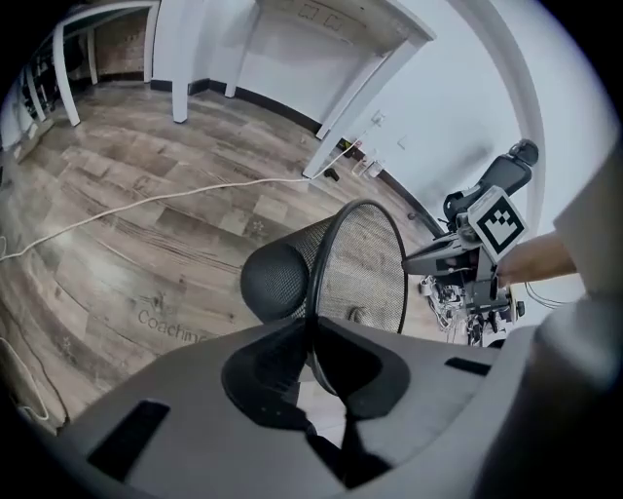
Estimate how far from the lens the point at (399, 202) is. That's 120.0 cm.
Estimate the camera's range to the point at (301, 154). Around 76.2 cm.
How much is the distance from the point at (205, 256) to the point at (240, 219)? Looks like 16.5 cm.
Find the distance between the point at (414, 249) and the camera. Somewhere near 101.5 cm.
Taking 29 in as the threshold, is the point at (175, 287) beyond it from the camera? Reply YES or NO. NO
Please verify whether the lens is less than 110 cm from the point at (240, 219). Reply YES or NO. YES
